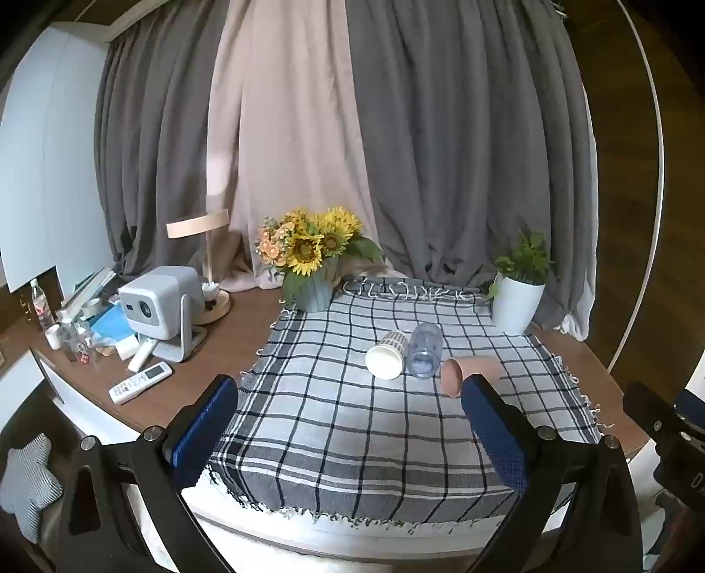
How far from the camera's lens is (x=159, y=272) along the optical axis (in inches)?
20.34

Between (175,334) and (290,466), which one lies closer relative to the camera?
(290,466)

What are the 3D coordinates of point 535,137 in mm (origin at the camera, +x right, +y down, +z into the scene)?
(486, -424, 488)

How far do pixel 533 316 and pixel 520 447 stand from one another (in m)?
0.72

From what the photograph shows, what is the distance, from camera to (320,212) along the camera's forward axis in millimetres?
758

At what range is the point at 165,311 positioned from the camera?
0.46 m

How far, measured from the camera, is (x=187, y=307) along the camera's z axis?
1.673 feet

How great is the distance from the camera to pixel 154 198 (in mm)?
730

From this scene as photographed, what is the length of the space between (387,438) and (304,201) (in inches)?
25.29

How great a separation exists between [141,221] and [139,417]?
728 millimetres

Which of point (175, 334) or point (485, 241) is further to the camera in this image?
point (485, 241)

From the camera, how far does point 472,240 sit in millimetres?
689

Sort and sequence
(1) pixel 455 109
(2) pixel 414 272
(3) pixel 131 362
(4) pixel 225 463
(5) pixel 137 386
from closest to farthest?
(4) pixel 225 463
(5) pixel 137 386
(3) pixel 131 362
(1) pixel 455 109
(2) pixel 414 272

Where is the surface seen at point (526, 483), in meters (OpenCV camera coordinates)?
(0.049, 0.051, 0.050)

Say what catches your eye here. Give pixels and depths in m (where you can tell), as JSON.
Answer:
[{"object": "checked cloth", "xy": [335, 423], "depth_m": 0.406}, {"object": "pink cup", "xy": [467, 373]}, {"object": "white patterned cup", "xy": [387, 355], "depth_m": 0.489}, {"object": "white potted plant", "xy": [520, 291], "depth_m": 0.569}, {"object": "clear plastic cup", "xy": [424, 355]}, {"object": "sunflower vase", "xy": [313, 259], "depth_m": 0.585}]

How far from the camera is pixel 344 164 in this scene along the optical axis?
2.200 feet

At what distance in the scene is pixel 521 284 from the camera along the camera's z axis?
0.56 metres

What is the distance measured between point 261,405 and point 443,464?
1.030ft
